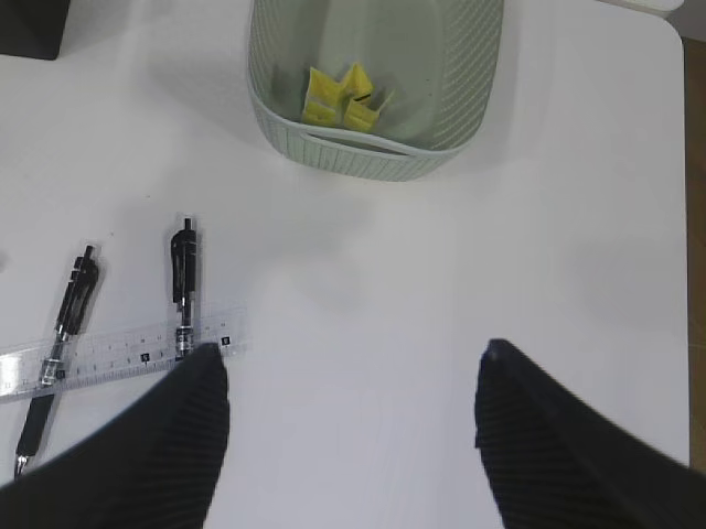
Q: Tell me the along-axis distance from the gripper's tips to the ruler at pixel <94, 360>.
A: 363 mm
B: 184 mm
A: B
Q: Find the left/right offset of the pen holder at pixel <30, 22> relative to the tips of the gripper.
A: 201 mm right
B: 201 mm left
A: B
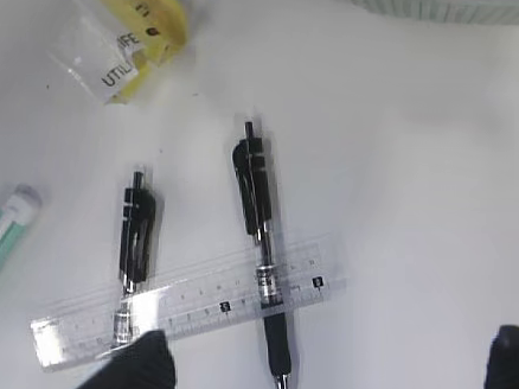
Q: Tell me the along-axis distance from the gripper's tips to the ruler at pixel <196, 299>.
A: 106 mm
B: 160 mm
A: B
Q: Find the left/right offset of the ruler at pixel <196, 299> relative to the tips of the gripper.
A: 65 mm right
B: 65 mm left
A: B
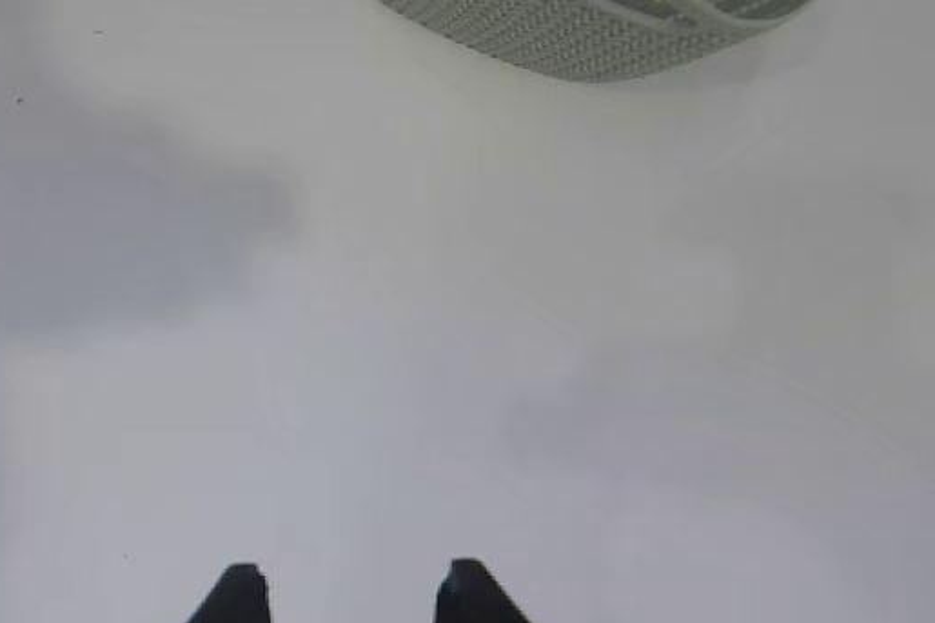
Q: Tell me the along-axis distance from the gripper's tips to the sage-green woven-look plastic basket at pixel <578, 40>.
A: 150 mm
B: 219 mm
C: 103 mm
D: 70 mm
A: B
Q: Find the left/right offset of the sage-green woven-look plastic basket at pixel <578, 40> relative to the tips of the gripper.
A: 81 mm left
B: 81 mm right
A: B
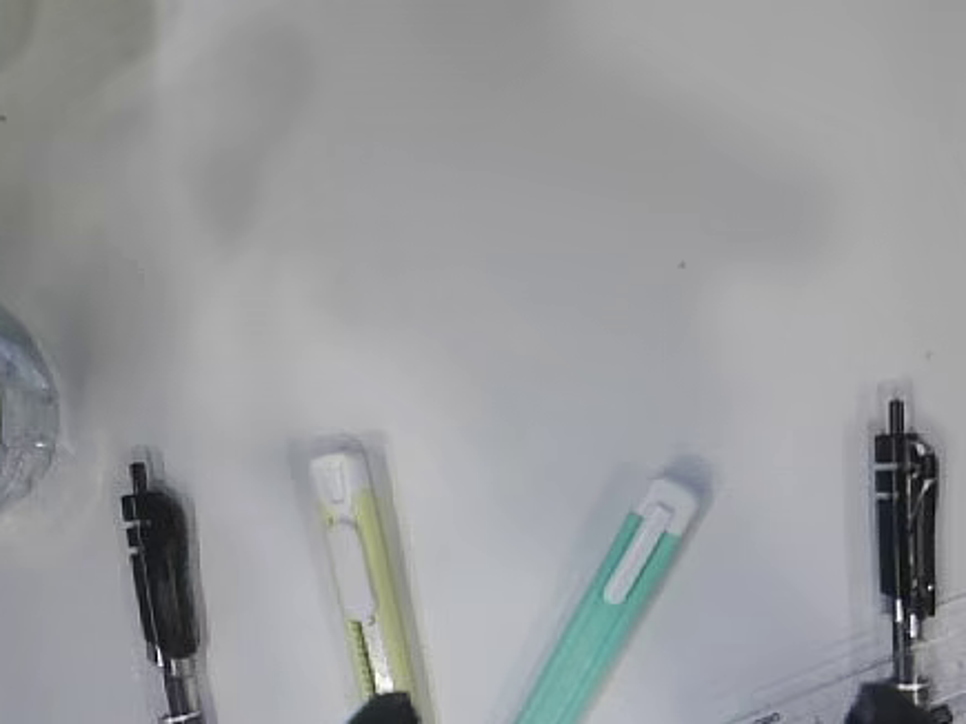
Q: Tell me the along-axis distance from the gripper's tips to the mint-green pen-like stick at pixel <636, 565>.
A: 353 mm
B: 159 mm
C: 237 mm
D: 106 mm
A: B
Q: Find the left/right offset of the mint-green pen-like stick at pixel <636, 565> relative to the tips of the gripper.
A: 6 mm right.
